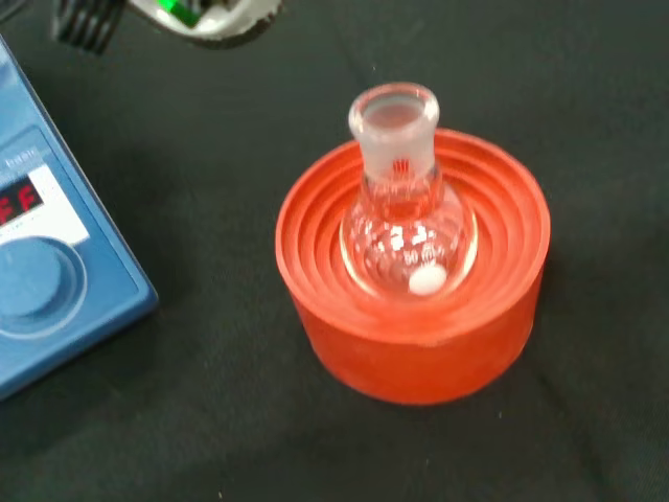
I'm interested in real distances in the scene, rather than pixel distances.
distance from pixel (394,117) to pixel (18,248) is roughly 15.9 cm
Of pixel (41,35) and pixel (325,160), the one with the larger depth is pixel (41,35).
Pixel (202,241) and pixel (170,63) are 14.2 cm apart.
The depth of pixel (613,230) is 26.7 cm.
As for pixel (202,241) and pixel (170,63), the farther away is pixel (170,63).
